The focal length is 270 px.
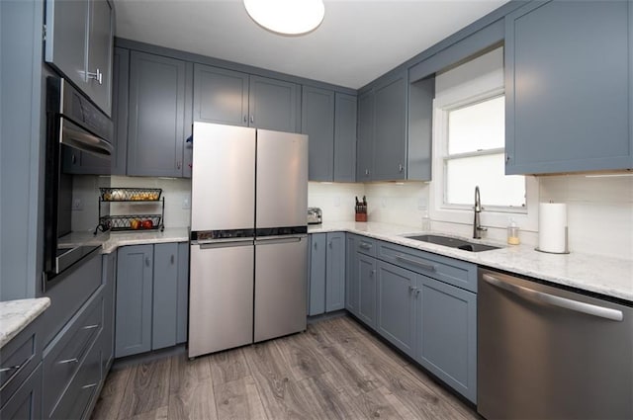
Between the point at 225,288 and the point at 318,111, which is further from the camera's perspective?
the point at 318,111

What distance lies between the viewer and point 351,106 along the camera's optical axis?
10.5 feet

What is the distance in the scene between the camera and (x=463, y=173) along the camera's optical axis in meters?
2.47

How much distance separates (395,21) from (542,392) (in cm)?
231

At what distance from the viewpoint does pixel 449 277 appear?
166 centimetres

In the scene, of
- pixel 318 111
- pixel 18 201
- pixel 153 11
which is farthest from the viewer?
pixel 318 111

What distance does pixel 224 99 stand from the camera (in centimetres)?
252

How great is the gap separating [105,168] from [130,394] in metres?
1.38

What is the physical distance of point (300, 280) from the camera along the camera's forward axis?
242cm

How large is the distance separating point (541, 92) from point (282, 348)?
2.47 m

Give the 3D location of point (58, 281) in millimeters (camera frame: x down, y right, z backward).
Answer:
(267, -966, -1021)

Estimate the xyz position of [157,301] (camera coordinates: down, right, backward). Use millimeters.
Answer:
(680, -1173, -2014)

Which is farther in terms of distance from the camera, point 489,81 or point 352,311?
point 352,311

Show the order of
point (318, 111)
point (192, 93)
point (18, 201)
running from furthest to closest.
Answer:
point (318, 111) → point (192, 93) → point (18, 201)

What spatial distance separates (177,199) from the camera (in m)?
2.61

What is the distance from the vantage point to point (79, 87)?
1126mm

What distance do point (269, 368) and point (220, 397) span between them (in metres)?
0.39

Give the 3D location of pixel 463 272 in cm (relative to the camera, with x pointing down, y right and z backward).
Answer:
(36, 85, -158)

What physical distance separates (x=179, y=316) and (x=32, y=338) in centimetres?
134

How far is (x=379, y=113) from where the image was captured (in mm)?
2887

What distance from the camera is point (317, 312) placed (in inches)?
105

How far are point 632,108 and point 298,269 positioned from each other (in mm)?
2202

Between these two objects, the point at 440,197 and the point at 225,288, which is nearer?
the point at 225,288
